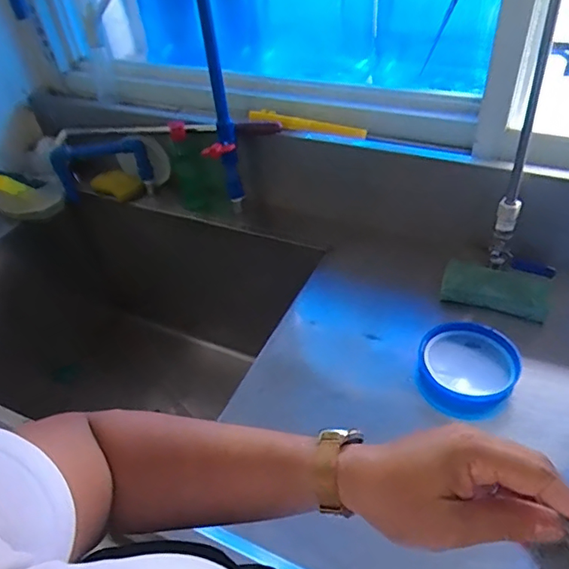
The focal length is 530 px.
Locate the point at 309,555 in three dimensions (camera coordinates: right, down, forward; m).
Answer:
(0.026, 0.284, 0.545)

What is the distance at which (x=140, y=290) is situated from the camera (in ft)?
4.42

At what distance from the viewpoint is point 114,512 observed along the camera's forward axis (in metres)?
0.36

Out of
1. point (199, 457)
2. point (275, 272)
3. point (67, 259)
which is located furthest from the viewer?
point (275, 272)

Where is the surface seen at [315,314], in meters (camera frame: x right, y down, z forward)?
(0.047, 0.046, 0.787)

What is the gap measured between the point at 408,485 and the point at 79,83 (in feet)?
3.49

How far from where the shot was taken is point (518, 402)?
657mm

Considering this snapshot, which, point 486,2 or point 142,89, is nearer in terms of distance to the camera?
point 486,2

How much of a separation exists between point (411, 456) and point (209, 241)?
3.281 feet

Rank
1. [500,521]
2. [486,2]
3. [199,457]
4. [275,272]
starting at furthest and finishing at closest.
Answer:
[275,272] → [486,2] → [199,457] → [500,521]

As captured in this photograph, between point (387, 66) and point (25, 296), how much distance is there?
948mm

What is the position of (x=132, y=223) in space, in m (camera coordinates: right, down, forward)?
(-0.323, -0.128, 1.111)

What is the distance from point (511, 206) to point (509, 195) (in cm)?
1.8

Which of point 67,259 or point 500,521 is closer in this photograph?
point 500,521

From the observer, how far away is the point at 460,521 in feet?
0.94

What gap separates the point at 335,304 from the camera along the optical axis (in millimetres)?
800

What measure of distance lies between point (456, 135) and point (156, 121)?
1.752 ft

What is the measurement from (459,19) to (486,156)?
0.26m

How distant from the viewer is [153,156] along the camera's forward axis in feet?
3.42

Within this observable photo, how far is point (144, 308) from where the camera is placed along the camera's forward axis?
1395mm

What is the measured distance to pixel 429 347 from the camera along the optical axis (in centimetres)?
70.9

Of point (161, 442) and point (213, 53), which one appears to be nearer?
point (161, 442)

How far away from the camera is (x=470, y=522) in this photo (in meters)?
0.29
